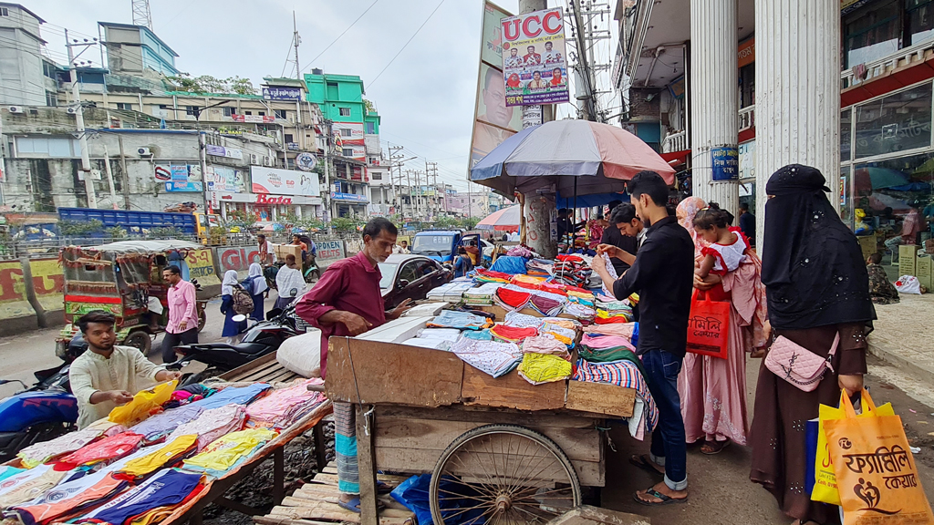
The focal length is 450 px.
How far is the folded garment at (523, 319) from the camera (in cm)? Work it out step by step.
Endpoints: (505, 316), (542, 323)
Physical span ≈ 29.4 cm
Span in pixels = √((542 - 505)² + (323 - 316)²) = 38 px
Distance = focal length · physical span / span in pixels = 450 · 29.4 / 38 = 348.2 cm
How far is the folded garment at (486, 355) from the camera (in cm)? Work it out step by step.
Endpoints: (450, 350), (522, 359)
Physical span ≈ 38.9 cm
Span in pixels = √((522 - 450)² + (359 - 350)²) = 73 px
Distance = focal length · physical span / span in pixels = 450 · 38.9 / 73 = 239.8 cm
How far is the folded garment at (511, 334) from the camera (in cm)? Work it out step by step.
Endpoints: (490, 330), (538, 334)
Physical span ≈ 31.9 cm
Span in pixels = √((538 - 490)² + (334 - 330)²) = 48 px
Distance = focal length · physical span / span in pixels = 450 · 31.9 / 48 = 299.1 cm
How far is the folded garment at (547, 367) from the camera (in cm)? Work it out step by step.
Endpoints: (517, 369), (572, 369)
Physical span ≈ 27.9 cm
Span in pixels = 572 - 517 = 55 px
Distance = focal length · physical span / span in pixels = 450 · 27.9 / 55 = 228.3 cm
